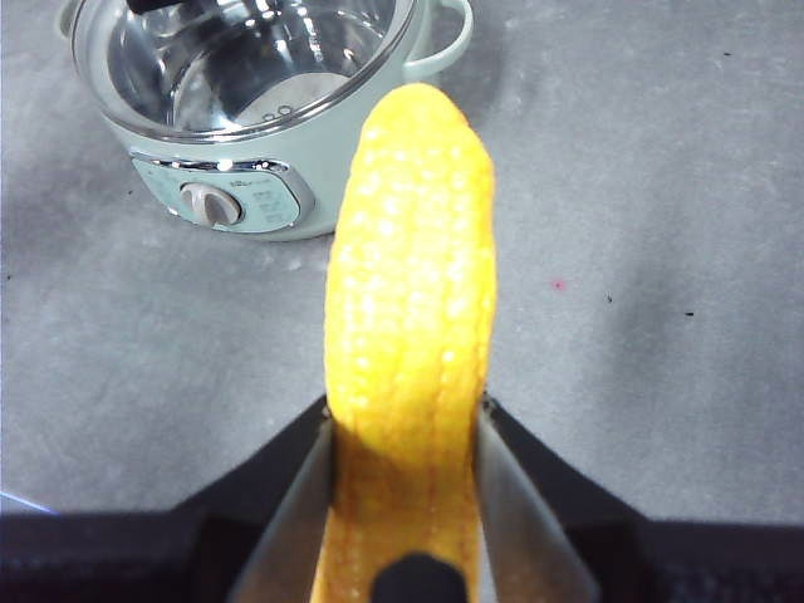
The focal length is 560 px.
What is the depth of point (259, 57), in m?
0.494
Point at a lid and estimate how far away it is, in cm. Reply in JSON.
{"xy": [199, 69], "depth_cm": 47.7}
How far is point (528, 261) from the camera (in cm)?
42.3
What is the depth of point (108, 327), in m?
0.446
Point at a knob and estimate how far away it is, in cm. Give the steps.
Position in the image: (214, 206)
Edge pixels: (182, 199), (241, 213)
Apparent size = sqrt((241 - 182)^2 + (213 - 199)^2) = 61 px
True size ≈ 3.9 cm
Depth = focal length * true size / apparent size = 560 * 3.9 / 61 = 35.8 cm
